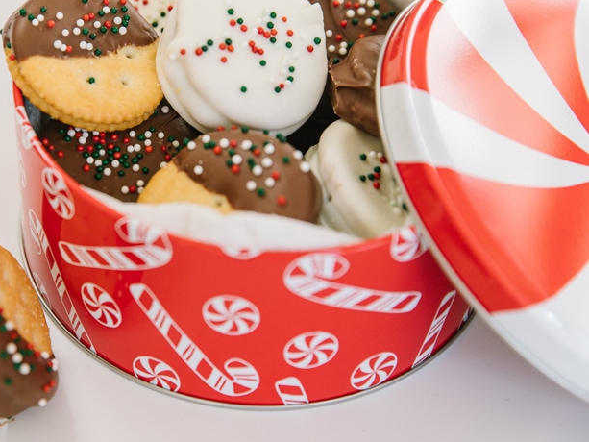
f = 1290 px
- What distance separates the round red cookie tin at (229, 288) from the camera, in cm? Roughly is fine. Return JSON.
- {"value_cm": 38}
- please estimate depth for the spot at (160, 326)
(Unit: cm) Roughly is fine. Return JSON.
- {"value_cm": 40}
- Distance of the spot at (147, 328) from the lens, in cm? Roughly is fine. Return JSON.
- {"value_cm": 41}
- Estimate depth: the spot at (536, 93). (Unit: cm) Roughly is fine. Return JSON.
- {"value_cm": 41}
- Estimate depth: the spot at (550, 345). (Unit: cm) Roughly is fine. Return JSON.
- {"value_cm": 38}
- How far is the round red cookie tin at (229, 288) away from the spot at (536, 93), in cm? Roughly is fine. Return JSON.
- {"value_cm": 12}
